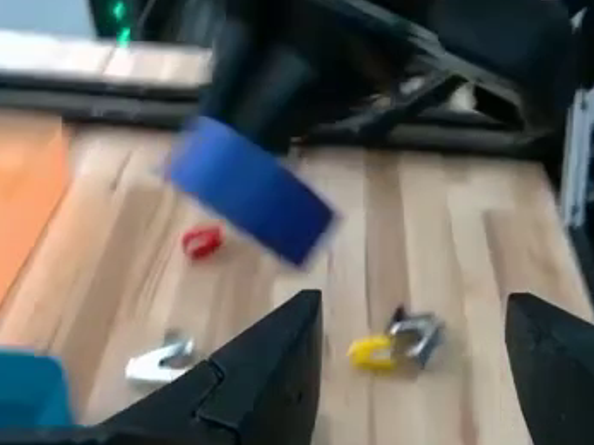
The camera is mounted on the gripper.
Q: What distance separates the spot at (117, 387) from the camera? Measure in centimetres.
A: roughly 46.4 cm
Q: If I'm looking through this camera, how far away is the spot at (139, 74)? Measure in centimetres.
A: roughly 76.3 cm
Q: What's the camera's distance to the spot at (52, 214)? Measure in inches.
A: roughly 23.3 in
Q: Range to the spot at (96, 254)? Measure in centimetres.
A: roughly 56.0 cm
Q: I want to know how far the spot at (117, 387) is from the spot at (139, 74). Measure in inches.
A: roughly 17.6 in
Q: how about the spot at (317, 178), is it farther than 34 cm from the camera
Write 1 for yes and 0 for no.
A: 1
